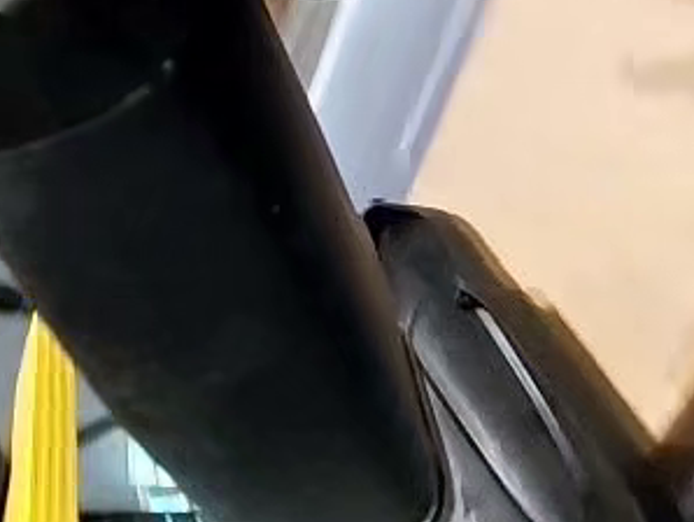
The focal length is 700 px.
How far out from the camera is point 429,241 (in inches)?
15.64

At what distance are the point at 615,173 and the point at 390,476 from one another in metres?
0.276

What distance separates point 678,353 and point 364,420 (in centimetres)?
25.5

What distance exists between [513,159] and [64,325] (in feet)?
1.159

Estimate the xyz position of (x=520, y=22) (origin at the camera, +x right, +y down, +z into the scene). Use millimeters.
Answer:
(99, -137, 388)

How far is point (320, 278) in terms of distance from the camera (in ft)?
0.240

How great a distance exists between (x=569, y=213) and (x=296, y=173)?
0.313 metres

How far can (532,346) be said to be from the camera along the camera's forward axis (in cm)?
34.3

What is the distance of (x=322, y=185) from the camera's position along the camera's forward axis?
0.071 metres

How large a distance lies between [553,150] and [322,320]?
319 millimetres

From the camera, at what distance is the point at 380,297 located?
0.276ft

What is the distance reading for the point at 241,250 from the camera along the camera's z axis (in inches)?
2.58

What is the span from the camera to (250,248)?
2.60 inches

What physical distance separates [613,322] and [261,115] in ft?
0.987

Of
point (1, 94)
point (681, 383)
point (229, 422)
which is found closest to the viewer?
point (1, 94)

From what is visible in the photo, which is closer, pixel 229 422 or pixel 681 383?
pixel 229 422

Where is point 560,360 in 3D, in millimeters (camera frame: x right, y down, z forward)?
(99, 44, 340)

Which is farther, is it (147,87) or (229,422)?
(229,422)

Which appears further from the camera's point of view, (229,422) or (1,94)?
(229,422)

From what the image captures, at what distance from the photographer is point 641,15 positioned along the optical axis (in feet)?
1.046

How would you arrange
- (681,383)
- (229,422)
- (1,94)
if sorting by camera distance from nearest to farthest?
1. (1,94)
2. (229,422)
3. (681,383)

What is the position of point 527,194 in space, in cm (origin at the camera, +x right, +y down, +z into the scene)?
(9.8, -3.8, 38.1)

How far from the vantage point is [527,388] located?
1.095 feet
